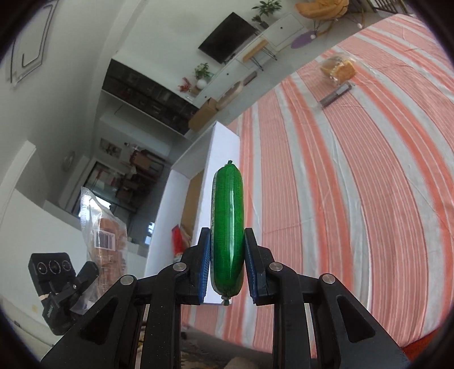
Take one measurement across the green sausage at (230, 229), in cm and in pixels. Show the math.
Real size ≈ 2.0 cm
Edge pixels: (210, 229), (244, 229)
Apparent size = 244 - 210 = 34 px
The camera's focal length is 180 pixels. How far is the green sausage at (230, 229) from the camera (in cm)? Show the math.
Depth = focal length · real size / apparent size = 180 · 2.0 / 34 = 10.6 cm
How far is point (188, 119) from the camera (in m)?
3.349
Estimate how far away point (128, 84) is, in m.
2.613
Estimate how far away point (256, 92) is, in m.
1.950
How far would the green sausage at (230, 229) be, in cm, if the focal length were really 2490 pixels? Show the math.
Depth = focal length · real size / apparent size = 2490 · 2.0 / 34 = 146.5 cm
